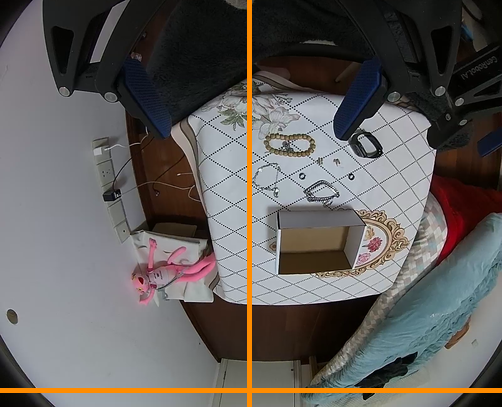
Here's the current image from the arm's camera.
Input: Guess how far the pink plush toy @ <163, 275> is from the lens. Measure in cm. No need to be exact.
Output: 77 cm
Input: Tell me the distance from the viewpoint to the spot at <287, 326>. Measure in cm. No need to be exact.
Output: 127 cm
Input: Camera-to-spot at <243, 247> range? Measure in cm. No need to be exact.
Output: 45 cm
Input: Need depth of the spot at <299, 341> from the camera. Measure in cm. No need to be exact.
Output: 138 cm
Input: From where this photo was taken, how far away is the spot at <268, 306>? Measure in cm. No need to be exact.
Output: 117 cm
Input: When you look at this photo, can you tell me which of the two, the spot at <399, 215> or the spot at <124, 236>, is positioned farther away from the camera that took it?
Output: the spot at <124, 236>
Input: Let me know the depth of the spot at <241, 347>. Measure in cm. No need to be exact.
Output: 149 cm
